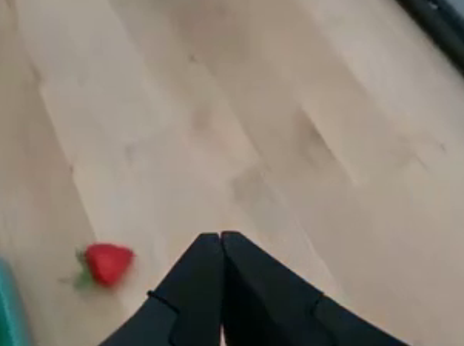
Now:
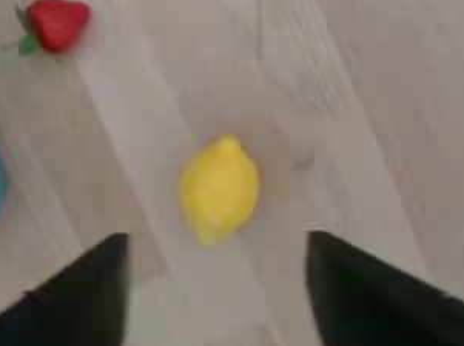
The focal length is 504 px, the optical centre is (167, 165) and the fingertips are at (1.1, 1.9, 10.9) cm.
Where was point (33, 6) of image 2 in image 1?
[90, 249]
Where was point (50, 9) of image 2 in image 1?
[103, 252]
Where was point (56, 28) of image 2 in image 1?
[107, 266]
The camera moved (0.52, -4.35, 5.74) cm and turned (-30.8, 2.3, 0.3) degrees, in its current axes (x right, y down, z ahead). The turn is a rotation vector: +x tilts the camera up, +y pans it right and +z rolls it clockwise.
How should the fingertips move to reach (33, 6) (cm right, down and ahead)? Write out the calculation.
In image 1: (90, 249)
Lens distortion: small
Without the rotation = (90, 249) rotated by (30.8, -2.3, -0.3) degrees = (63, -32)
Shift in y = -32 - 6 = -38 px
Pixels from centre = -32 - 165 = -197 px
Depth = (focal length * move down - pixels from centre * move ahead) / shift = (504 * (-4.35) - (-197) * 5.74) / (-38) = (-2192.4 - (-1130.78)) / (-38) = -1061.62 / (-38) = 27.9 cm
Right of the camera = (x - centre x) * depth / focal length = (33 - 167) * 27.9 / 504 = -7.4 cm
Down from the camera = (y - centre y) * depth / focal length = (6 - 165) * 27.9 / 504 = -8.8 cm
From the fingertips = (right, down, depth) - fingertips = (-7.4, -8.8, 27.9) - (1.1, 1.9, 10.9) = (-8.5, -10.7, 17.0) cm
Would the fingertips close on that exact spot? no
